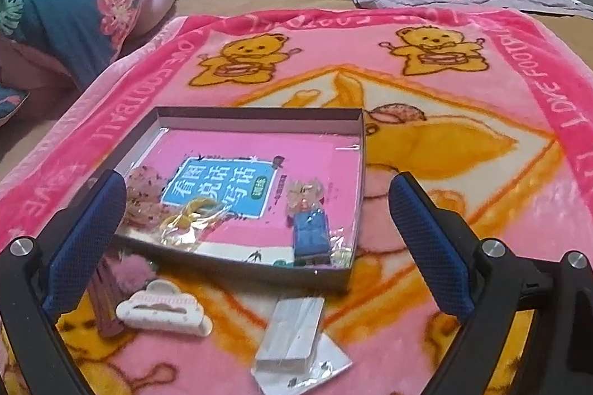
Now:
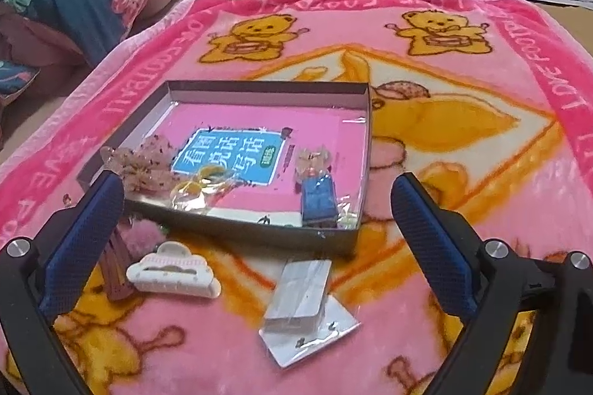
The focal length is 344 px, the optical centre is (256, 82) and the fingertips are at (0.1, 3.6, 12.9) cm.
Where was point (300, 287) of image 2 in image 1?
[292, 327]
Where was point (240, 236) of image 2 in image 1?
[232, 272]
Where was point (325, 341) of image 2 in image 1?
[318, 381]
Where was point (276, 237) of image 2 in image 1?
[267, 274]
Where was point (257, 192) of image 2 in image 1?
[248, 226]
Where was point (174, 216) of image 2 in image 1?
[163, 252]
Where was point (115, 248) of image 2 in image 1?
[105, 282]
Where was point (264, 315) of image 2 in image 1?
[255, 355]
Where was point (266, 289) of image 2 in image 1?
[257, 327]
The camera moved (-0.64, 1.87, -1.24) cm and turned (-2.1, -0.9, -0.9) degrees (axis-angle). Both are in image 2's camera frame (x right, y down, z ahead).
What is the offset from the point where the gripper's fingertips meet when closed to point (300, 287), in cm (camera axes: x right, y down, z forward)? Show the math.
Same point in image 1: (292, 327)
Lens distortion: too large to triangulate
Estimated depth ≈ 21.7 cm
Right of the camera ≈ 3.3 cm
Down from the camera ≈ 15.0 cm
Offset = (right, down, depth) - fingertips = (3.3, 15.0, 21.7) - (0.1, 3.6, 12.9) = (3.2, 11.4, 8.8) cm
Between the fingers? no
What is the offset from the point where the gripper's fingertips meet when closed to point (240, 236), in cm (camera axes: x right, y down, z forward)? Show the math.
Same point in image 1: (232, 272)
Lens distortion: too large to triangulate
Estimated depth ≈ 28.0 cm
Right of the camera ≈ -1.3 cm
Down from the camera ≈ 13.5 cm
Offset = (right, down, depth) - fingertips = (-1.3, 13.5, 28.0) - (0.1, 3.6, 12.9) = (-1.4, 9.9, 15.1) cm
Between the fingers? no
